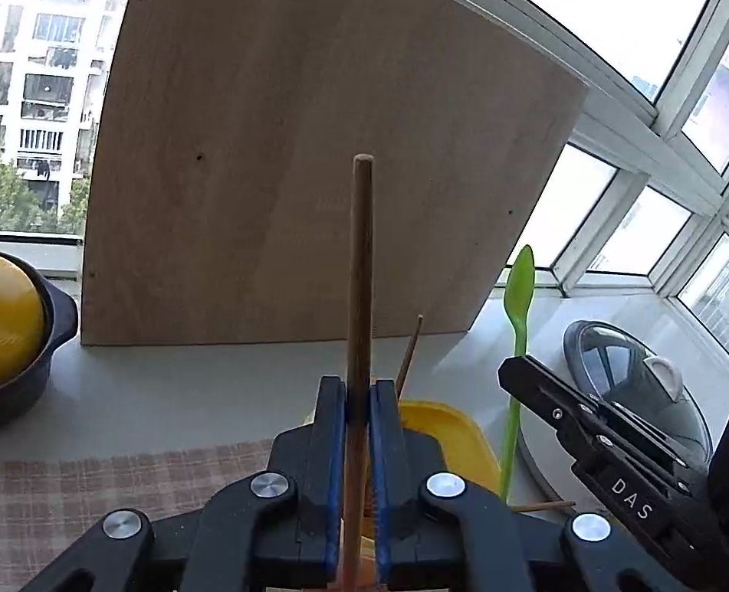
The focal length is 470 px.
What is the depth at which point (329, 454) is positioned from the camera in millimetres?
89

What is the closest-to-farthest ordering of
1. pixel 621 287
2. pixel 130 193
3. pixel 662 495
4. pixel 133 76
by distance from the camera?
pixel 662 495 < pixel 133 76 < pixel 130 193 < pixel 621 287

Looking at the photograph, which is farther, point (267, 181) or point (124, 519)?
point (267, 181)

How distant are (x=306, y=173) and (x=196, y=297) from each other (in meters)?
0.163

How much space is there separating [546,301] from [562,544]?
0.962 m

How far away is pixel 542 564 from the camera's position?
0.218ft

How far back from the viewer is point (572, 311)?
98.4cm

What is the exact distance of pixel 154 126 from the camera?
0.328 m

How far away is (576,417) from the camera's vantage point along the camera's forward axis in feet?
0.625

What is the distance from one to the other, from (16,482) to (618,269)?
4.831 ft

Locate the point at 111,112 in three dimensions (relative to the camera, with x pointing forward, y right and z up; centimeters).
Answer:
(30.5, -19.4, 13.9)

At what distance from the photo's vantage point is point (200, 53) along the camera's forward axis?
1.016 feet

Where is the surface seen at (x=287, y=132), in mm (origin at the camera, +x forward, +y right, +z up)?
(389, -67, 141)

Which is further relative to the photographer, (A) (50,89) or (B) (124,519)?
(A) (50,89)

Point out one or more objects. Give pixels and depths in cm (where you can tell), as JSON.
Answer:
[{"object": "yellow tray", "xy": [447, 429]}, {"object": "wooden board", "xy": [320, 134], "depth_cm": 40.6}, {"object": "wooden chopstick", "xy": [362, 265]}]

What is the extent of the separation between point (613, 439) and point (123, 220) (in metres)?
0.384

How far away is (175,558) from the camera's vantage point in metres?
0.064

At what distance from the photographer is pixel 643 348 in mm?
567
